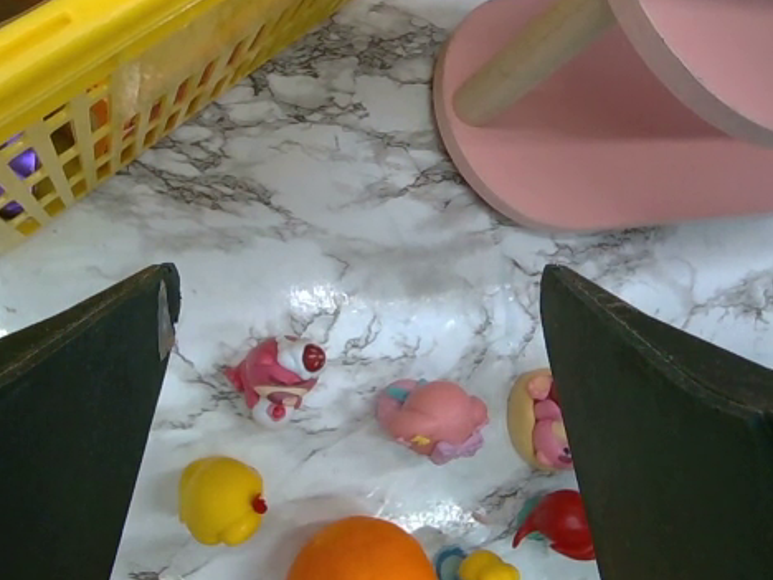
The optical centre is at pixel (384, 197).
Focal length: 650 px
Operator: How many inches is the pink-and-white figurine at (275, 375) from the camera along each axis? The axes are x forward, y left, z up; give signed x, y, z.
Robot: (12.4, 2.1, -3.4)
